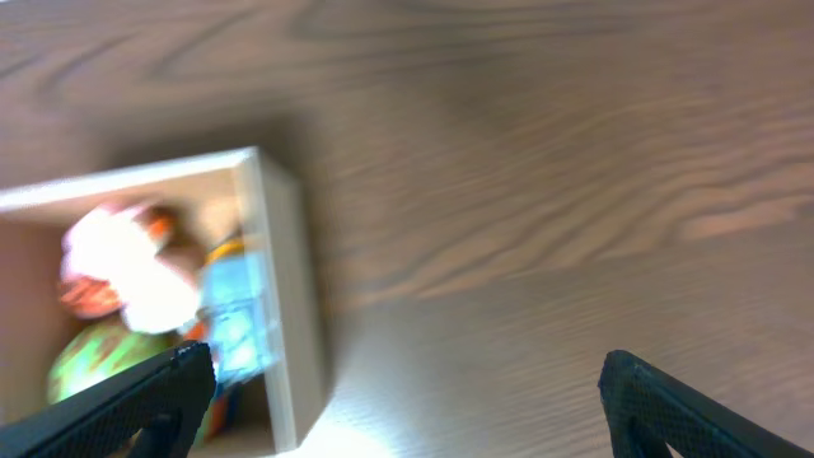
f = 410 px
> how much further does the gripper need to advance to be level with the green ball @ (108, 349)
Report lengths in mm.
Roughly 158 millimeters.
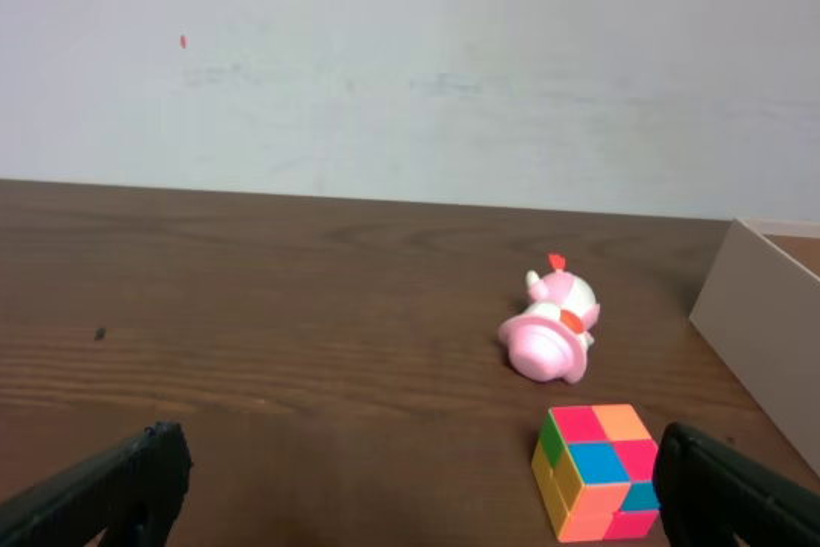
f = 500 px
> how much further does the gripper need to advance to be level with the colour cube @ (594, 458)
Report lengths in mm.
Roughly 109 millimeters.
